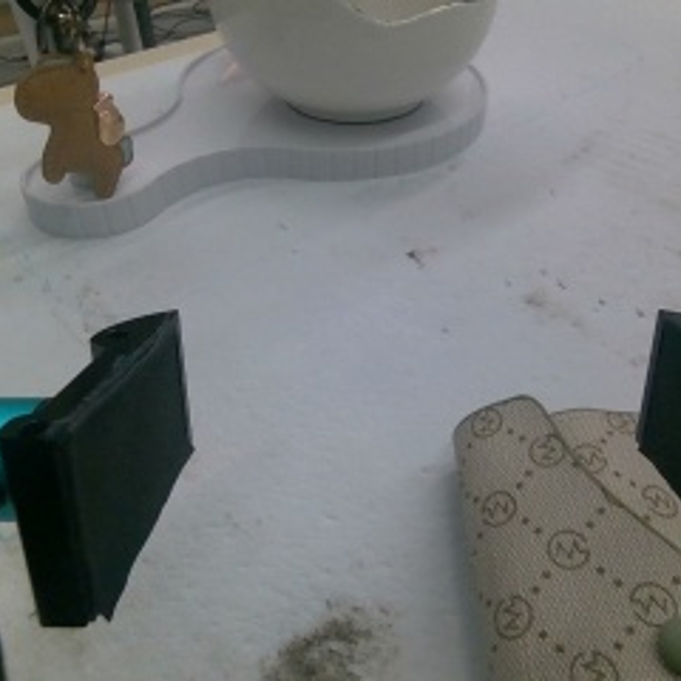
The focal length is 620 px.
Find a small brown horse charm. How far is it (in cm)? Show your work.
Pixel: (61, 100)
Endpoints: (47, 58), (102, 197)
Size in pixels = sqrt((102 - 47)**2 + (197 - 58)**2) = 149 px
True size ~ 5.6 cm
Depth = focal length * true size / size in pixels = 620 * 5.6 / 149 = 23.3 cm
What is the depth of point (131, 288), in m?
0.23
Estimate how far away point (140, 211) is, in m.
0.26
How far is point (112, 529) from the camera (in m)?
0.08
